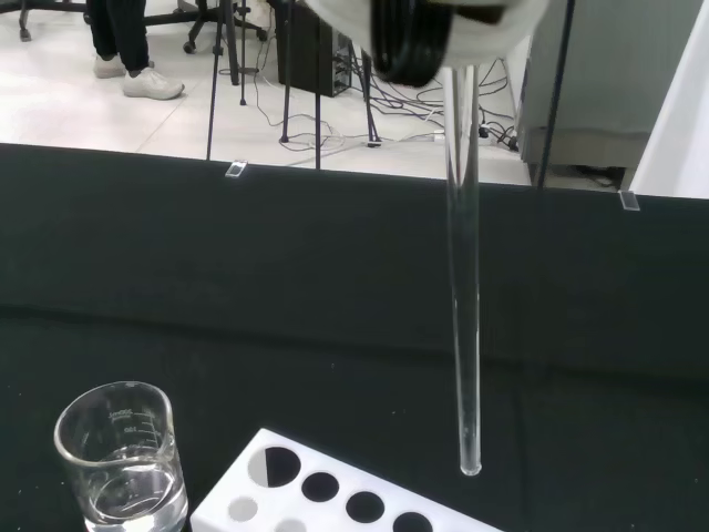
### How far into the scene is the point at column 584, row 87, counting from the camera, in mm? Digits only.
2059

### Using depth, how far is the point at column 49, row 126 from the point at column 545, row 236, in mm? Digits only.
2365

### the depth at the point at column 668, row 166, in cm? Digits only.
156.0

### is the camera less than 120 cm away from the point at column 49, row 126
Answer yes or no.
No.

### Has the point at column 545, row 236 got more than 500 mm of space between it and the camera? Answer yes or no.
Yes.

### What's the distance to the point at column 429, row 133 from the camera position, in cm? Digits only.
274.1

